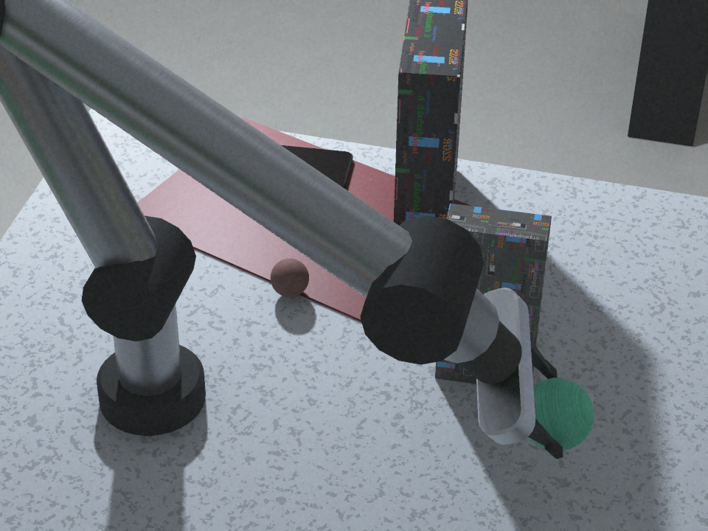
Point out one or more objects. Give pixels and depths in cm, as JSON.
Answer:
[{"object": "ball", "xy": [563, 411], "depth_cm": 128.8}]

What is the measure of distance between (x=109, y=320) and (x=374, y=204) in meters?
0.436

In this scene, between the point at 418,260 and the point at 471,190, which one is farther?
the point at 471,190

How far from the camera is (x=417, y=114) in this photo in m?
1.484

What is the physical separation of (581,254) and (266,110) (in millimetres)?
1575

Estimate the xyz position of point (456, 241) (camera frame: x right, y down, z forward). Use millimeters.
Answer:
(76, -18, 1129)

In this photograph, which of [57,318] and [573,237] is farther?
[573,237]

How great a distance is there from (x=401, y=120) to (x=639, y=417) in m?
0.368

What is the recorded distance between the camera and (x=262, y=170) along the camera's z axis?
1.125 m

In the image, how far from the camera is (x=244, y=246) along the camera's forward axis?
1.615m

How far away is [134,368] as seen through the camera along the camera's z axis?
1.376m

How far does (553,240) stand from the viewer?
5.356 feet

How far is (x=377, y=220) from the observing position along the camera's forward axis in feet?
3.692

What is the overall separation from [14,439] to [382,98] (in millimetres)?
1848

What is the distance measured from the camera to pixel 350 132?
3.043 m

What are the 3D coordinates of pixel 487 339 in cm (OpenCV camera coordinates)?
(10.3, 5.7, 116.4)

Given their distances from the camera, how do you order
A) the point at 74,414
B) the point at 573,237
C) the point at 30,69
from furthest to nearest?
the point at 573,237 → the point at 74,414 → the point at 30,69

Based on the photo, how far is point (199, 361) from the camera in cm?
143.6
